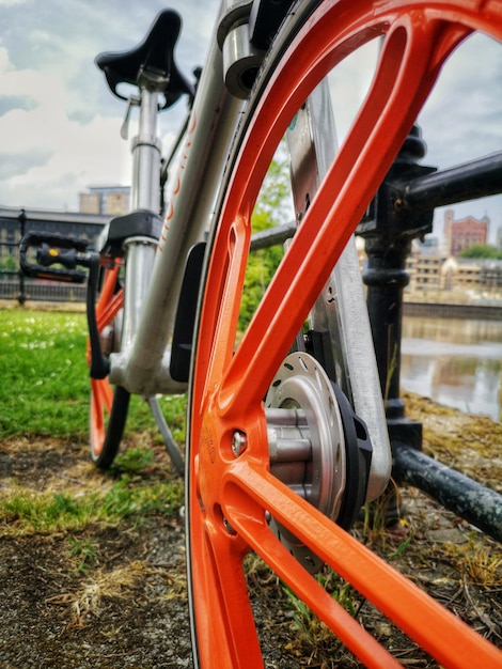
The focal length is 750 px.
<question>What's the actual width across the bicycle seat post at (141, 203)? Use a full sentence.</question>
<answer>To grasp the bicycle seat post at (141, 203), the gripper must open about 4.2 centimetres.</answer>
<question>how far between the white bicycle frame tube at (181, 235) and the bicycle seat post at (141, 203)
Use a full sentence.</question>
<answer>The Euclidean distance from the white bicycle frame tube at (181, 235) to the bicycle seat post at (141, 203) measures 26.1 centimetres.</answer>
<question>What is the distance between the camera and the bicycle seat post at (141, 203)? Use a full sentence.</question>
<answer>Measured from the camera, the bicycle seat post at (141, 203) is 120.2 centimetres away.</answer>
